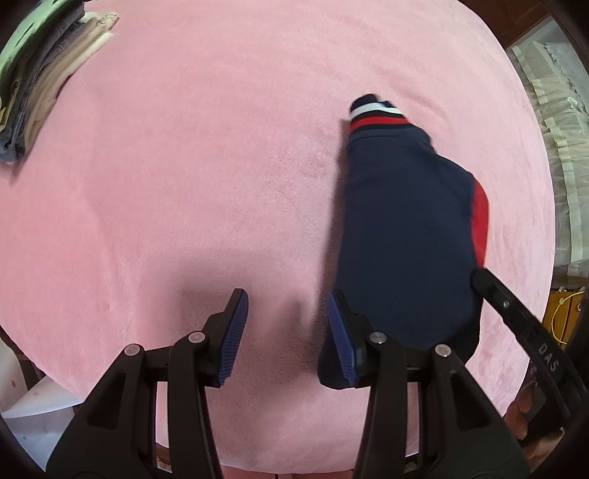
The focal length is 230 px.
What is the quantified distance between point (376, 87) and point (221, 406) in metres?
0.415

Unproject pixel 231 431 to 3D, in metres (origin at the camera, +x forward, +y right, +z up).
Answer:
(0.173, -0.064, -0.204)

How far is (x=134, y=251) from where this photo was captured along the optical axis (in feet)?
0.579

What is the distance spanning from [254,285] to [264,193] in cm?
8.2

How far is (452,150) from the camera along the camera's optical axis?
0.236 metres

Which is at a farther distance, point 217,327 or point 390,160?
point 390,160

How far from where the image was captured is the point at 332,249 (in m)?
0.203

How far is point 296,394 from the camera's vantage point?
0.616ft

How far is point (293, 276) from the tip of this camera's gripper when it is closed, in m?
0.065

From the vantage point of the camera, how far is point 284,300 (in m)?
0.193

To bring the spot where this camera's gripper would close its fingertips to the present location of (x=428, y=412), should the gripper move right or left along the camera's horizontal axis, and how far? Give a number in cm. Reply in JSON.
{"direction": "right", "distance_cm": 4.6}

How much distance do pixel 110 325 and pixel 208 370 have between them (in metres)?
0.189

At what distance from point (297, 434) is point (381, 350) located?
206 mm

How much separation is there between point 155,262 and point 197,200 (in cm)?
6.9

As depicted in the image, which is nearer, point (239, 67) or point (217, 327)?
point (217, 327)

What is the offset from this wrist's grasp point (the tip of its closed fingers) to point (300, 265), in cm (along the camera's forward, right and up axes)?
(6.7, 0.9, 1.4)

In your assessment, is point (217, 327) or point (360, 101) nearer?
point (217, 327)

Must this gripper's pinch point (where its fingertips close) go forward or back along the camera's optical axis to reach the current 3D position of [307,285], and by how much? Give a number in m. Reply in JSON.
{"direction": "forward", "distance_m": 0.066}

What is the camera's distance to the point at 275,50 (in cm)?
21.1

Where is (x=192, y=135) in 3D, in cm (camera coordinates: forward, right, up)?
(19.2, -9.8, 10.7)

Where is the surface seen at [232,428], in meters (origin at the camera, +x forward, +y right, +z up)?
(0.174, -0.062, -0.199)

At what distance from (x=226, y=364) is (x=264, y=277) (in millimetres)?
120

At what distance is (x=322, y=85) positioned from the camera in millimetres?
217

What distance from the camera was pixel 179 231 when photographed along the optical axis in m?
0.185

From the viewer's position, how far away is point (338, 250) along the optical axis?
0.671 ft
